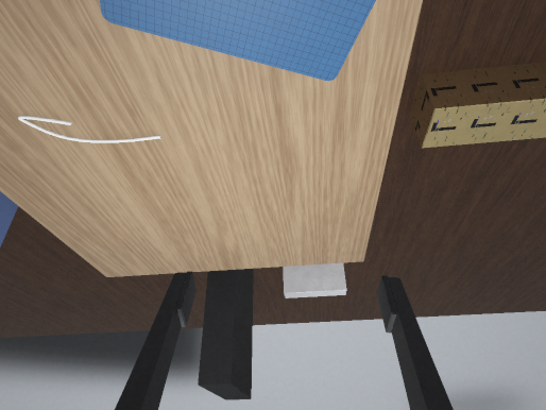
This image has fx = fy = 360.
sensor-to-spot at (311,175) distance: 71 centimetres.
depth at the spot at (203,212): 82 centimetres.
lens-to-spot at (433,2) distance: 137 centimetres.
depth to the spot at (148,151): 65 centimetres.
